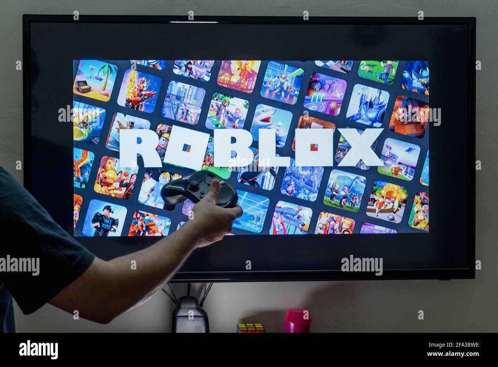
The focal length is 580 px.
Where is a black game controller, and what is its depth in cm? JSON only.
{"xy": [197, 190], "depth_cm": 120.2}
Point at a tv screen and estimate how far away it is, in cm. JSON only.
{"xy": [261, 138], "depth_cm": 122.2}
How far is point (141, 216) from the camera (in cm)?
121.0
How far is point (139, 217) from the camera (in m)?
1.210
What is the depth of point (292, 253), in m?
1.229
